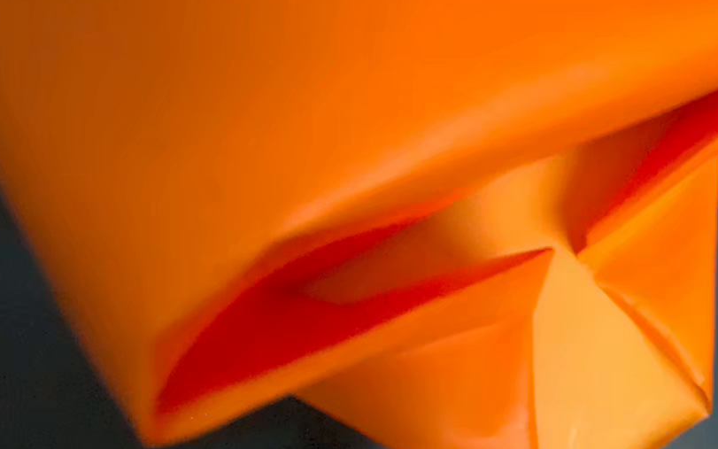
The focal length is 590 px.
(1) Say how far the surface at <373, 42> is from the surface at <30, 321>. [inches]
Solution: 3.4 inches
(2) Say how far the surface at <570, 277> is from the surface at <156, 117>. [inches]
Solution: 4.0 inches
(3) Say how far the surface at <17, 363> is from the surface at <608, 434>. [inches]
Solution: 4.5 inches
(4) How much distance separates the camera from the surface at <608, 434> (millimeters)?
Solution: 130 millimeters
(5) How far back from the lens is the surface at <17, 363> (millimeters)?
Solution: 115 millimeters
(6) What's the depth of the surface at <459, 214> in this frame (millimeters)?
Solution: 126 millimeters
